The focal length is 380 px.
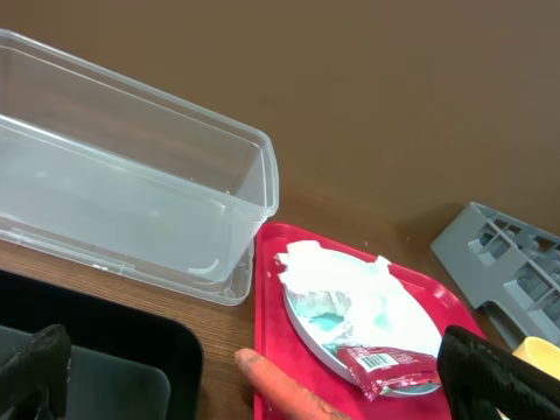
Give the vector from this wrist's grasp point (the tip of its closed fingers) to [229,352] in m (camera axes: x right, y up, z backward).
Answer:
(-0.035, -0.081, -0.208)

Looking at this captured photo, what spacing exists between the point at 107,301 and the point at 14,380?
17.9 cm

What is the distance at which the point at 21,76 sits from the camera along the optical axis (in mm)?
395

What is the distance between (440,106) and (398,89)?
0.241ft

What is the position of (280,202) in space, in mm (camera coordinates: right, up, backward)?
(0, 11, -570)

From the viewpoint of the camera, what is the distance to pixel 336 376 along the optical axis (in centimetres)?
33.0

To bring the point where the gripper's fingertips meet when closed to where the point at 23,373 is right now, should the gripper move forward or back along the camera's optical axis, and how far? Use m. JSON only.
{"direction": "back", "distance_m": 0.022}

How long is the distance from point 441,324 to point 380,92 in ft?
1.087

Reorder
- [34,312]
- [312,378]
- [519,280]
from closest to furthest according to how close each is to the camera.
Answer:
1. [34,312]
2. [312,378]
3. [519,280]

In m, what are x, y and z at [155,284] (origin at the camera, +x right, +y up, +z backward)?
(-0.109, -0.065, -0.325)

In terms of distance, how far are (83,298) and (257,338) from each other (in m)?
0.140

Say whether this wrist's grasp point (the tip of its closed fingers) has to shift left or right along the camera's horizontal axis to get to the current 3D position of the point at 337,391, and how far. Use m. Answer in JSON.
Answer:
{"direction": "right", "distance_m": 0.054}

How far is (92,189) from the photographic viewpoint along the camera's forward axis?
28.8 cm

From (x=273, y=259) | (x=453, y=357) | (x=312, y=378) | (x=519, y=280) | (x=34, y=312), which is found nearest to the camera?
(x=453, y=357)

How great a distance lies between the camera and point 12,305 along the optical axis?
0.231 m

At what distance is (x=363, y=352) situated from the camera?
0.329 metres

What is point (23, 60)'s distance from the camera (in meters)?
0.386

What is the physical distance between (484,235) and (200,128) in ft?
1.499

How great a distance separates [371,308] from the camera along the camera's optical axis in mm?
416

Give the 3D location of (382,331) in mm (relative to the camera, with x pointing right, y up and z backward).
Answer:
(106, -128, -401)

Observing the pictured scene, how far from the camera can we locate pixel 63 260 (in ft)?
0.995

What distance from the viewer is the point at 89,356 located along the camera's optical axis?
245 millimetres

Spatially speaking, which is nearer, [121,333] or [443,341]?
[443,341]

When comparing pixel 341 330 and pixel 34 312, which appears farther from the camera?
pixel 341 330

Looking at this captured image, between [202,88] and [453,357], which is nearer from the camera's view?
[453,357]

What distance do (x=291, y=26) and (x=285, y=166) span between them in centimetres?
20.9

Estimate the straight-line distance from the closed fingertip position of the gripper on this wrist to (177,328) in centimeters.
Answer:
17.2
